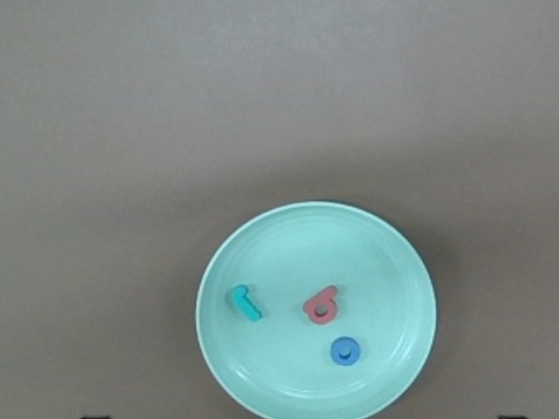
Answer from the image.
Query: i need the depth for point (85, 348)
Result: 57.7 cm from the camera.
Query: Give the depth of point (356, 225) relative to the camera.
Result: I'd say 53.1 cm.
Query: What distance separates point (92, 100) from the camera?
Result: The depth is 53.3 cm.
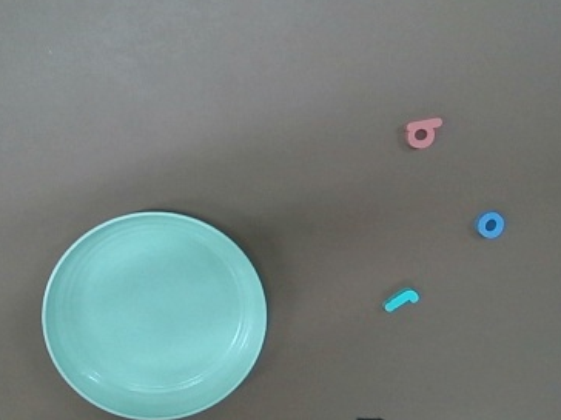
Query: i need the depth for point (268, 66)
Result: 51.6 cm from the camera.
Query: Give the depth of point (410, 13) relative to the camera.
Result: I'd say 52.7 cm.
Query: What distance separates point (492, 165) from the camera?
Result: The depth is 56.9 cm.
